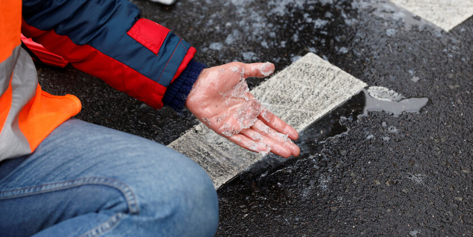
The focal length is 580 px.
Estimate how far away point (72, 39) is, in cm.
82.9
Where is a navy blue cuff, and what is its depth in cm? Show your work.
Location: (182, 86)
Edges: (169, 105), (198, 62)
Apparent size = sqrt((198 - 169)**2 + (105 - 62)**2) = 52 px
Actual size ~ 8.0 cm
Distance = focal length * actual size / apparent size = 580 * 8.0 / 52 = 89.2 cm
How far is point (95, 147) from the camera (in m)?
0.753
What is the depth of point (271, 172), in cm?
98.4
